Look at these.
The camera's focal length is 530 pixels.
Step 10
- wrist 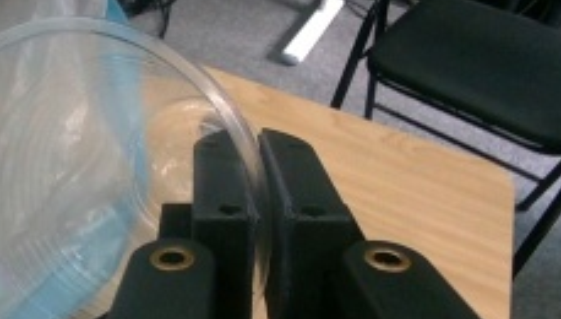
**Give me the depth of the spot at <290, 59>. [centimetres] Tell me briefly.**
The camera is 169 cm from the spot at <290, 59>.

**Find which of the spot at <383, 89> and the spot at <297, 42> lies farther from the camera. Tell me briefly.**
The farther one is the spot at <297, 42>.

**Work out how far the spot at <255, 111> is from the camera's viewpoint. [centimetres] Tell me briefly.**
Somewhere near 52 cm.

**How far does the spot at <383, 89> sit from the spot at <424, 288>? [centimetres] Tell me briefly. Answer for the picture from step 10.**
roughly 147 cm

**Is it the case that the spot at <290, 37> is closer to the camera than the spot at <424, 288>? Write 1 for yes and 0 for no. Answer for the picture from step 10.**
0

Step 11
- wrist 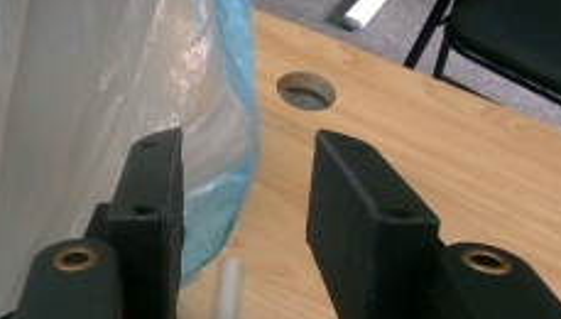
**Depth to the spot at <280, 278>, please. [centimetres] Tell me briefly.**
Roughly 33 cm from the viewpoint.

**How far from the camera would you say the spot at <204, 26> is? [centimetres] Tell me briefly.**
Depth: 15 cm.

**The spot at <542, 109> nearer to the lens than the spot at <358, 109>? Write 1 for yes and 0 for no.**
0

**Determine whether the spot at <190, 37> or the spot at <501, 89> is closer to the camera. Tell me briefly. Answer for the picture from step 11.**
The nearer one is the spot at <190, 37>.

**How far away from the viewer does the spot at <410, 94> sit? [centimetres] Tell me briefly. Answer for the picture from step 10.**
About 97 cm from the camera.

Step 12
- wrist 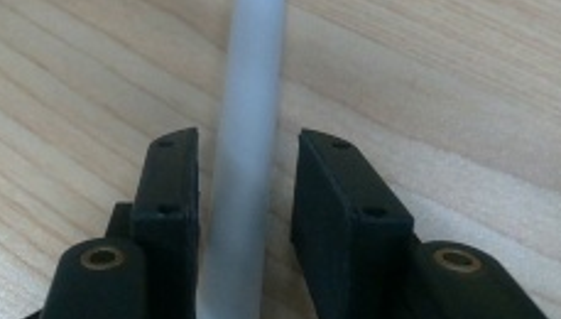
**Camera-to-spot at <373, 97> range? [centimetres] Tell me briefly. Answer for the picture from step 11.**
47 cm from the camera.

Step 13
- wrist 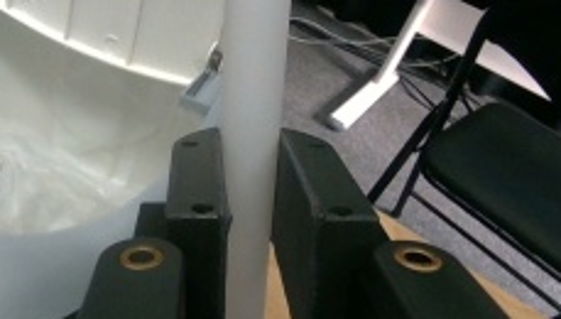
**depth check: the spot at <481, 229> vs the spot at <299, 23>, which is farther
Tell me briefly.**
I'd go with the spot at <299, 23>.

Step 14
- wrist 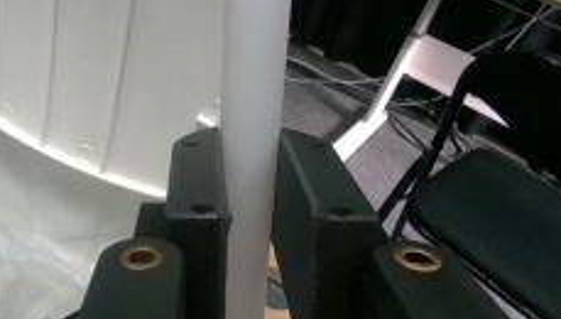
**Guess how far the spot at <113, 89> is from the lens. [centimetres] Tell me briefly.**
Roughly 21 cm from the viewpoint.

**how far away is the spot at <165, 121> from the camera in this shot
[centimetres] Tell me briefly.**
Close to 21 cm.

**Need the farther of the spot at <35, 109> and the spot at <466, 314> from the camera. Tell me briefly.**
The spot at <35, 109> is the farther one.

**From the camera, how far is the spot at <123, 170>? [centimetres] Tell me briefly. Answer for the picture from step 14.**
Approximately 23 cm.

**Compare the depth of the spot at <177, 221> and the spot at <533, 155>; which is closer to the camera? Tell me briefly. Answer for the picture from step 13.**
The spot at <177, 221>, it seems.

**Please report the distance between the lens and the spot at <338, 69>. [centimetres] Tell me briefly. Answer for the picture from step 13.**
I'd say 203 cm.

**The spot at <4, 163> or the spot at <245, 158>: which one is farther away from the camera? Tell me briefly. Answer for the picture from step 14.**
The spot at <4, 163> is farther.

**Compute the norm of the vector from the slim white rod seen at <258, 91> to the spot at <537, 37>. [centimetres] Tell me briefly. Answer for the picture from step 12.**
roughly 7 cm

